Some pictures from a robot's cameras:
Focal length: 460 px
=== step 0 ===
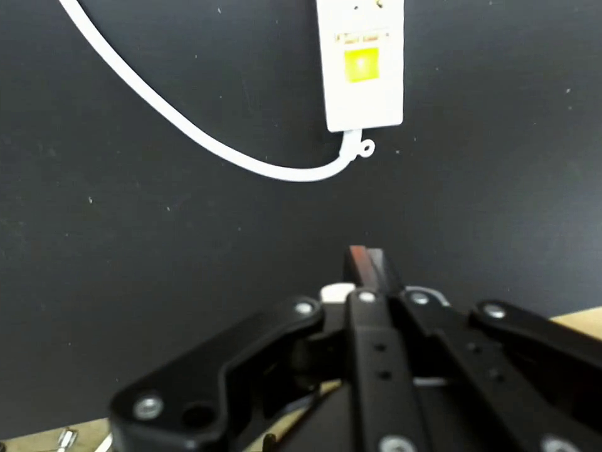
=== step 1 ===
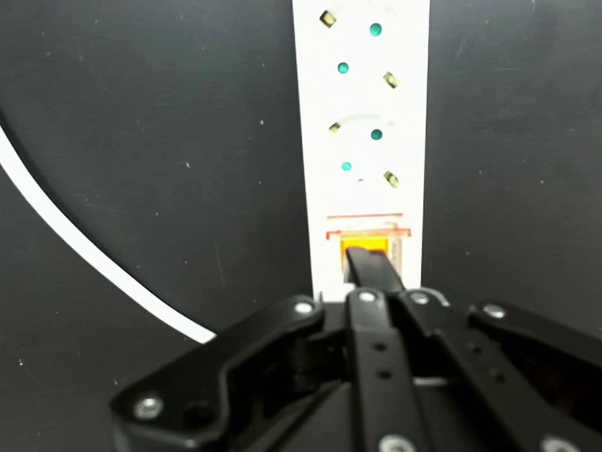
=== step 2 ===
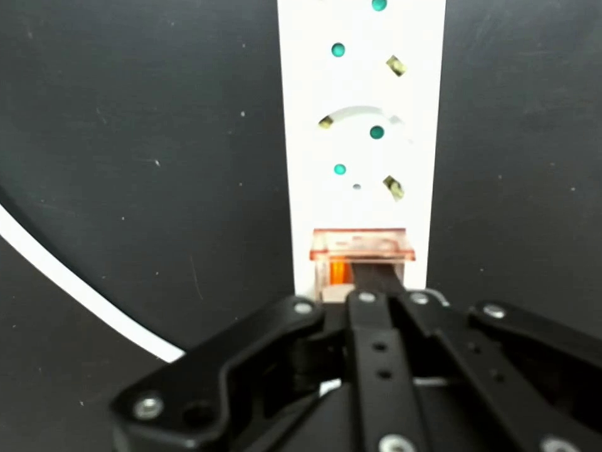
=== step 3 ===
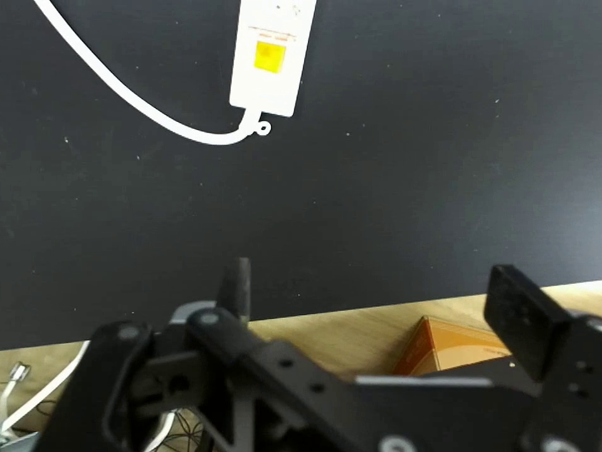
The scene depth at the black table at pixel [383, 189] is 43 cm.
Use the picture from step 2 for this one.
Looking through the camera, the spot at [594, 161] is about 19 cm away.
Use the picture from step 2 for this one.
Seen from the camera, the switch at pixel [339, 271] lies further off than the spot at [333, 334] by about 4 cm.
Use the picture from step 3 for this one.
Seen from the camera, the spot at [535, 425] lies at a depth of 8 cm.
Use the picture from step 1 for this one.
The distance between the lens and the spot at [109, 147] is 24 cm.
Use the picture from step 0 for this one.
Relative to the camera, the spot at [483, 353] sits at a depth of 10 cm.
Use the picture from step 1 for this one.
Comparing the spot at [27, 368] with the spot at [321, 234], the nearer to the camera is the spot at [321, 234].
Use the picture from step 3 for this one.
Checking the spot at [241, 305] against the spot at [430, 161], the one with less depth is the spot at [241, 305].
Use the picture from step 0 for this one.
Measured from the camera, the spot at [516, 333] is 11 cm away.
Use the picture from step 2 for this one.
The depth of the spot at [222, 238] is 21 cm.
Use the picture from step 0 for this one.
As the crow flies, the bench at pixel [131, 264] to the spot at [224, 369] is 35 cm.
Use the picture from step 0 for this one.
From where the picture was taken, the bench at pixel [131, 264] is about 41 cm away.
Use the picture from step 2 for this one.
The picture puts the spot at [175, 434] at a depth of 8 cm.
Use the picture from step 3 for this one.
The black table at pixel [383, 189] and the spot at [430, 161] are 5 cm apart.
